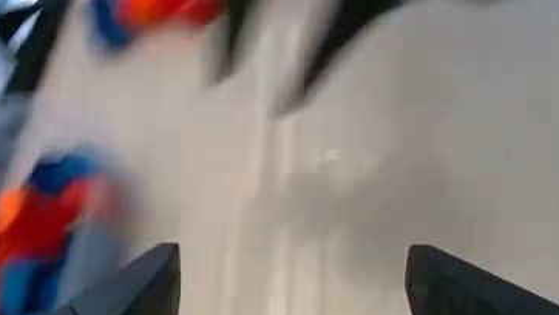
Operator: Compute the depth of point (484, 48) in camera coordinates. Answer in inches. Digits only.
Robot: 14.6
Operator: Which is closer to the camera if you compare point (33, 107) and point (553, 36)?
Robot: point (553, 36)
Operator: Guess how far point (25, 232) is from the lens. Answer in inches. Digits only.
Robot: 12.4
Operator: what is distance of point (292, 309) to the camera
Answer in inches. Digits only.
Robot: 11.7
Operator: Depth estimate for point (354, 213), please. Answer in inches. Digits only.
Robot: 12.7
